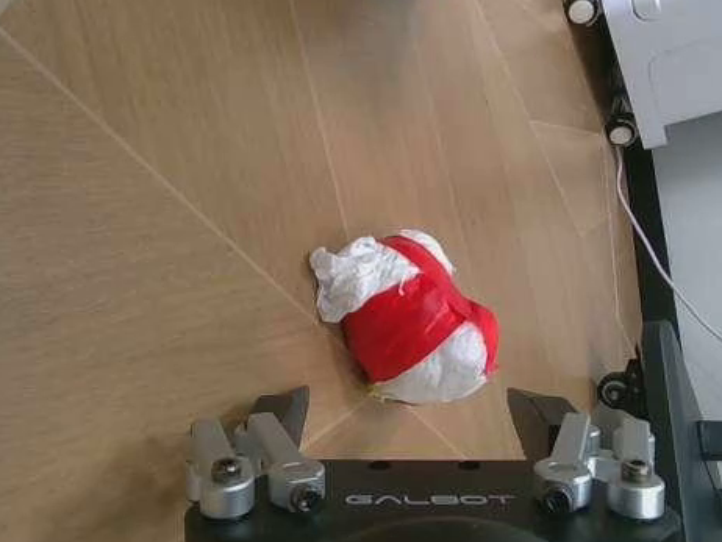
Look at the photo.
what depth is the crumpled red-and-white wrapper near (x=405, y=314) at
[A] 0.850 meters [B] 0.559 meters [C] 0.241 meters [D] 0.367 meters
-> [C] 0.241 meters
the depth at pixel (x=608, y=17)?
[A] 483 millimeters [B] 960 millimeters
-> [B] 960 millimeters
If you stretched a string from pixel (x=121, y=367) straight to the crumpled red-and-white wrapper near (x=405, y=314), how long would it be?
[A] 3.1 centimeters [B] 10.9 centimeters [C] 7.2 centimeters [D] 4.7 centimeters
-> [B] 10.9 centimeters
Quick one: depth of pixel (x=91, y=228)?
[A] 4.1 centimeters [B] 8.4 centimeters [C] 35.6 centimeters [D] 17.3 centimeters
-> [D] 17.3 centimeters
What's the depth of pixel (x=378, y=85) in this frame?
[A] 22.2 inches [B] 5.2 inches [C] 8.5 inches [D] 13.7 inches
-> [D] 13.7 inches
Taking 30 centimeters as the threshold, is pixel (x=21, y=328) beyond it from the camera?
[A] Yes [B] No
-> [B] No
